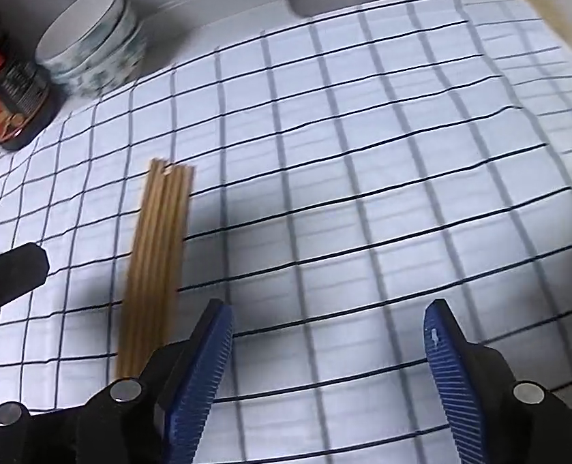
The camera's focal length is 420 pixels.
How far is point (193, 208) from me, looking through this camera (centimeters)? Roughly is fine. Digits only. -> 31
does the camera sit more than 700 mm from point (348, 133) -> No
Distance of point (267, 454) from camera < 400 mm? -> Yes
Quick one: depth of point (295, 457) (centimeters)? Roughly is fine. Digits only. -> 20
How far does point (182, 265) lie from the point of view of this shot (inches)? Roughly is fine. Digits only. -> 11
